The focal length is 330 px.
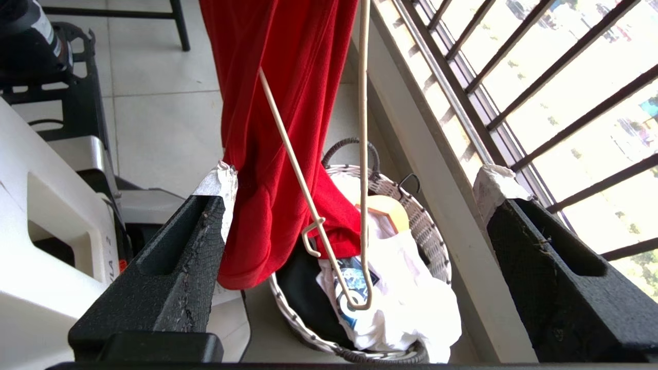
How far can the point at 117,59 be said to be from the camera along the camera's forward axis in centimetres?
113.1

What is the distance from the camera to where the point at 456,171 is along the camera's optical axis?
35.67 inches

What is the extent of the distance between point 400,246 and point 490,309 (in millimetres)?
432

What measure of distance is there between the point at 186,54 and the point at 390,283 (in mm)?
1101

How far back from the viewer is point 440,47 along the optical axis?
102.5 cm

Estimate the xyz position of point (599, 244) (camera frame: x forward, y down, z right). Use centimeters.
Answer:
(75.4, 13.8, 61.4)

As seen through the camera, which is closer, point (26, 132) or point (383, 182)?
point (26, 132)

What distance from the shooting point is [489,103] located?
0.956 metres

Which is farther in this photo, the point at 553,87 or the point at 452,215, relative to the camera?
the point at 452,215

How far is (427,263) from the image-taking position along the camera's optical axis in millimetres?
717

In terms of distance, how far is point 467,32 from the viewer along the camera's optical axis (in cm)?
91.8

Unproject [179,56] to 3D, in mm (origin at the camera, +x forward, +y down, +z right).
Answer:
(1201, -462, -550)

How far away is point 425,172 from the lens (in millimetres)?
1049

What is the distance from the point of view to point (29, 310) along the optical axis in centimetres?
22.7

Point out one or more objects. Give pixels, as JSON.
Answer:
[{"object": "hanger", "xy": [363, 154]}]

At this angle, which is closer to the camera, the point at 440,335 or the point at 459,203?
the point at 440,335

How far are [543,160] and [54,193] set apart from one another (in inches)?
38.42

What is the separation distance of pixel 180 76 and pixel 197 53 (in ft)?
0.436
